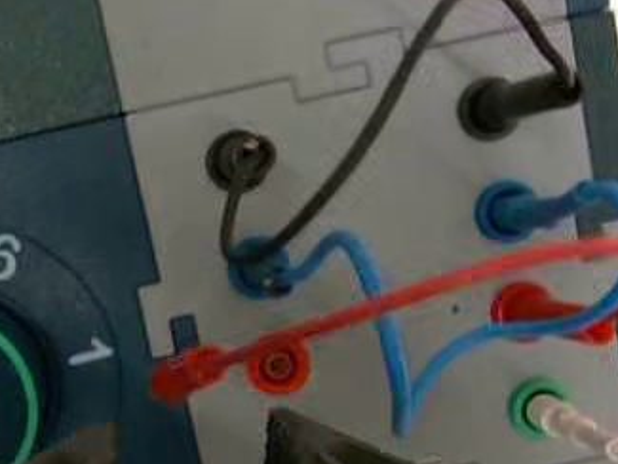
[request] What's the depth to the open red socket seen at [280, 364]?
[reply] around 7.0 inches
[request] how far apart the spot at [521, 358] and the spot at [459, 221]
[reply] around 1.4 inches
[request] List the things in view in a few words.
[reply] Coloured sockets, plugs, black, blue and red cables, numbered dial, grey panel
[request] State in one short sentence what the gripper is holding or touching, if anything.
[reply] The gripper doesn't appear to be holding anything, though only a dark shape that may be part of it shows at the bottom edge.
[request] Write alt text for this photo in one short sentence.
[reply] Close-up of a grey and dark blue panel with coloured sockets and black, blue and red cables.
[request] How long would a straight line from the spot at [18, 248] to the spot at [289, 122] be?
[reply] around 2.5 inches
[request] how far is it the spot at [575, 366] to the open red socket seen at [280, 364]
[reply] around 2.6 inches
